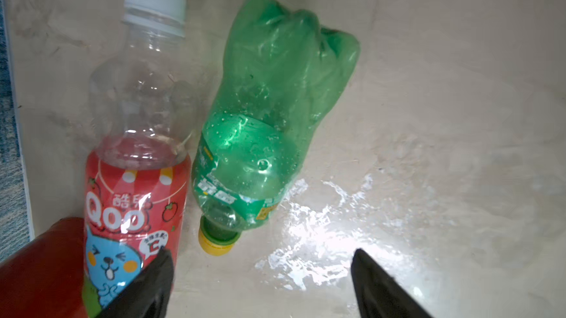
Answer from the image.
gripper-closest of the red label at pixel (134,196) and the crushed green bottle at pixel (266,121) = the crushed green bottle
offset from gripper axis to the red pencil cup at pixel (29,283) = 16.0 centimeters to the left, 6.3 centimeters down
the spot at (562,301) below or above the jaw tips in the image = below
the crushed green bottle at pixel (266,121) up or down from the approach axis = up
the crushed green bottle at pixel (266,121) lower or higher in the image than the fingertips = higher
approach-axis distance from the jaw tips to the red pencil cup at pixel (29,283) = 2.7 centimeters
